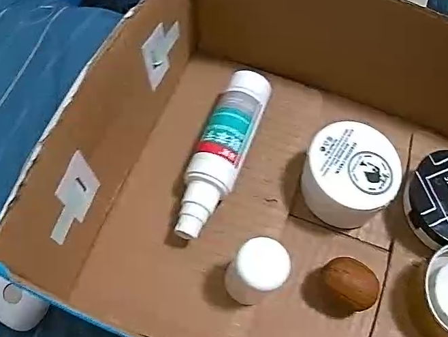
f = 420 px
Reading the photo as a north-up map, which of the white spray bottle at <225, 148> or the small white bottle at <259, 270> would you reach first when walking in from its northern edge? the white spray bottle
Looking at a see-through print of this image from the printed side, is the white jar at <352, 172> to the right or left of the small white bottle at <259, 270>? right
Suppose a sheet of paper hides the photo's left half. Would most of the white jar at <352, 172> be hidden? no
If one sentence says the open cardboard box at <310, 11> is not left of centre and another says the open cardboard box at <310, 11> is not right of centre, which sentence is correct, the first or the second? the first
